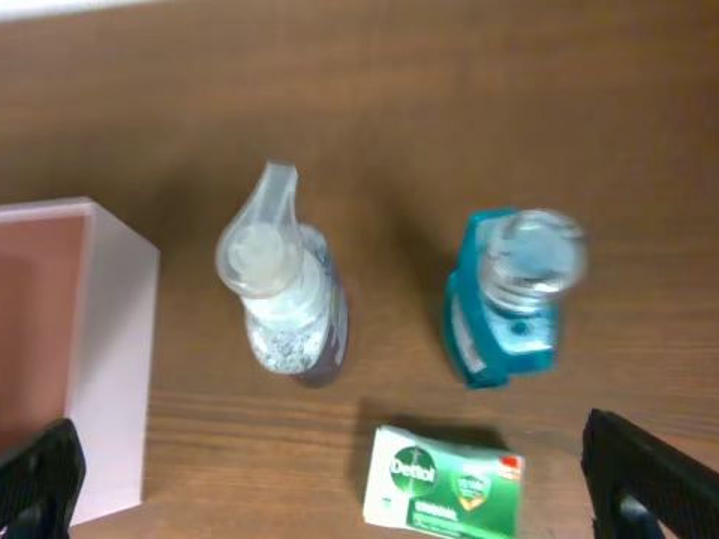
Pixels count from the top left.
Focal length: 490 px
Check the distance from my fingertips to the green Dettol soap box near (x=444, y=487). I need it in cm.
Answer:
It measures 22.2 centimetres.
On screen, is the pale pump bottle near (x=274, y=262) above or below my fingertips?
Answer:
In the picture, the pale pump bottle near (x=274, y=262) is above the fingertips.
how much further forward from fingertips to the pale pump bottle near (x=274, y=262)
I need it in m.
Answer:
About 0.105 metres.
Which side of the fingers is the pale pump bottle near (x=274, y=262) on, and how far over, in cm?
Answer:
About 1.6 centimetres left, I think.
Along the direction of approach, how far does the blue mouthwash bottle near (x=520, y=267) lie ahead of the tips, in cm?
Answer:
8.4 centimetres ahead.
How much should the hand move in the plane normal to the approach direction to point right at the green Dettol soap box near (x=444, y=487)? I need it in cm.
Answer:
Shift 7.4 centimetres right and 16.2 centimetres down.
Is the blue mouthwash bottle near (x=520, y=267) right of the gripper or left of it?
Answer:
It's right for the blue mouthwash bottle near (x=520, y=267).
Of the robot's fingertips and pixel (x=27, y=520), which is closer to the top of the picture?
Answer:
The robot's fingertips are nearer the top of the picture than pixel (x=27, y=520).
